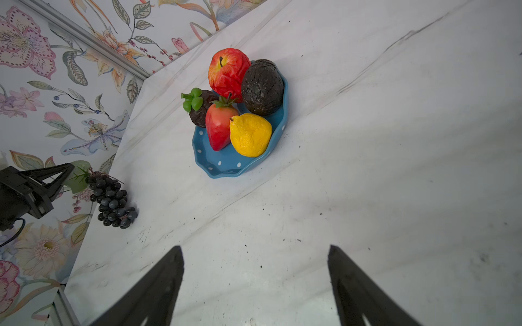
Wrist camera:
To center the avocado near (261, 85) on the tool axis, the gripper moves 0.7 cm to the right and 6.0 cm up.
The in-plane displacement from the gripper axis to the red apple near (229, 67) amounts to 3.9 cm to the left and 7.7 cm up.
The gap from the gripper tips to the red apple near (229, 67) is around 24.3 cm.
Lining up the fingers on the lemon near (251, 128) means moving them 0.7 cm to the left and 1.5 cm up.
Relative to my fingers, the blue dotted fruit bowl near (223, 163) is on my left.
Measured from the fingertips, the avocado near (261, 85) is 18.7 cm away.
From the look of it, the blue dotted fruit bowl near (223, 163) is 30.0 cm from the camera.
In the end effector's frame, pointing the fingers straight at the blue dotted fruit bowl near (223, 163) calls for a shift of 5.3 cm to the left and 5.6 cm down.
